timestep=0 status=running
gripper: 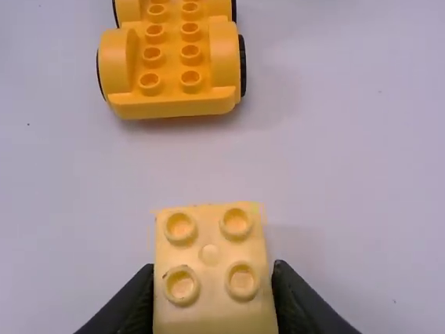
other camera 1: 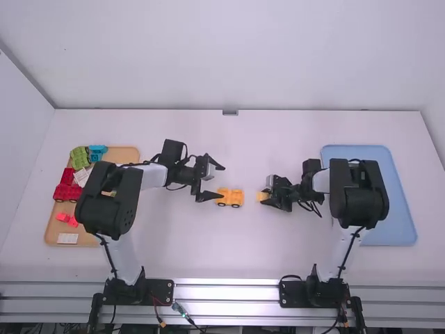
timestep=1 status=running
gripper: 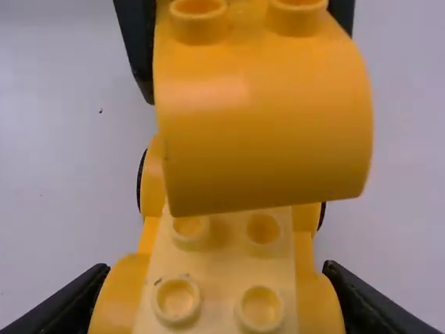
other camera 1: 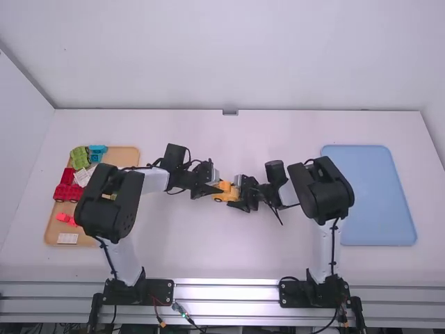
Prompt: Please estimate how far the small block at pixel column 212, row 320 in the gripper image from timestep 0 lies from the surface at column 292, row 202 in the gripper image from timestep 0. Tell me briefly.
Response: Roughly 5.4 centimeters.

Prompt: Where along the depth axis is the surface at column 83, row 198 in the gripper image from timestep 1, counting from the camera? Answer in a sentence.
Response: That's 12.4 centimeters.

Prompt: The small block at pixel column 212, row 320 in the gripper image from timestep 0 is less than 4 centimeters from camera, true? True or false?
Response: false

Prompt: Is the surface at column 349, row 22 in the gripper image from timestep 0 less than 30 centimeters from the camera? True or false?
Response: true

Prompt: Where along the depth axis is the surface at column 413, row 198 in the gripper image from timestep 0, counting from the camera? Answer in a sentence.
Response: I'd estimate 11.8 centimeters.

